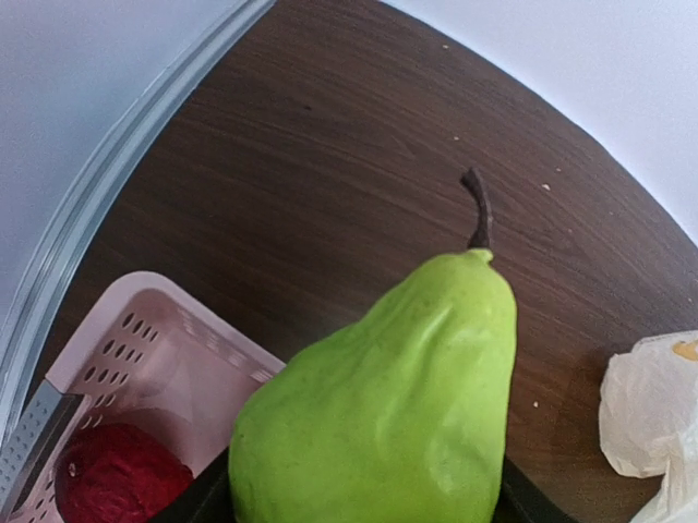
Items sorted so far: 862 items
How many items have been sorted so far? A total of 862 items have been sorted so far.
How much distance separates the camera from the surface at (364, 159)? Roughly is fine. approx. 29 centimeters
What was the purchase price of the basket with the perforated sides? The price of the basket cannot be determined from the photo.
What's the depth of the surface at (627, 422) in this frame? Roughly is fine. approx. 24 centimeters
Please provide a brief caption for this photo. A green pear is held above a dark wooden surface, near a plastic basket and a white plastic bag.
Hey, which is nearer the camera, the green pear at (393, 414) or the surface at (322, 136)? the green pear at (393, 414)
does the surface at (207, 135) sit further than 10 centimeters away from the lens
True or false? true
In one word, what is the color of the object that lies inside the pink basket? Red
